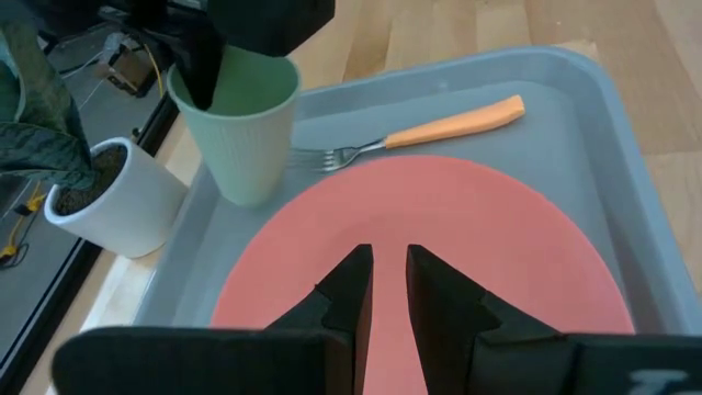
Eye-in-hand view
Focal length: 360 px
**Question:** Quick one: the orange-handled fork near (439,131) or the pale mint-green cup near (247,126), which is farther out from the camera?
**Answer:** the orange-handled fork

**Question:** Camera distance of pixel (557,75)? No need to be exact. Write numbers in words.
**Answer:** two hundred eighty-five millimetres

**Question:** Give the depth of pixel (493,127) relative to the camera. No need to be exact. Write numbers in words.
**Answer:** two hundred eighty-one millimetres

